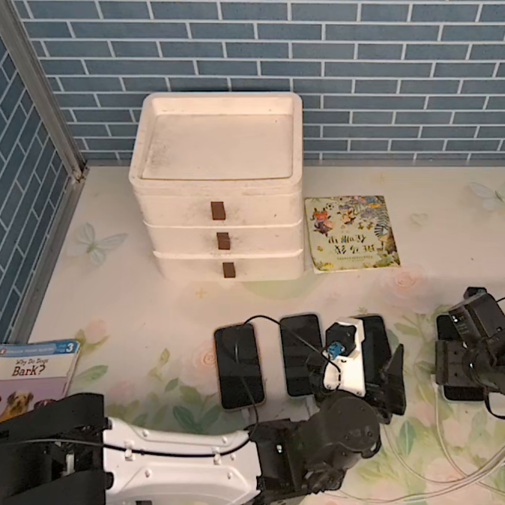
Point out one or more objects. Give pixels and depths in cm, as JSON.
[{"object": "colourful children's picture book", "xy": [349, 232], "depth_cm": 111.2}, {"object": "white three-drawer storage box", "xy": [216, 179], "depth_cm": 86.4}]
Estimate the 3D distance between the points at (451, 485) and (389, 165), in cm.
68.2
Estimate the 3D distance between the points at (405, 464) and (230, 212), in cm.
47.3
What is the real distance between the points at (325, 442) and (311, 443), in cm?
2.7
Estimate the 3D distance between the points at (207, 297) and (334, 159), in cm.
44.6
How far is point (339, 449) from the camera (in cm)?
55.8
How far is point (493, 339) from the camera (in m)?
0.706
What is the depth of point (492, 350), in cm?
70.3
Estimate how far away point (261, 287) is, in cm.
102.6
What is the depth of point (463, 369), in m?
0.814
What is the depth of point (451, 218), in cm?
114.7
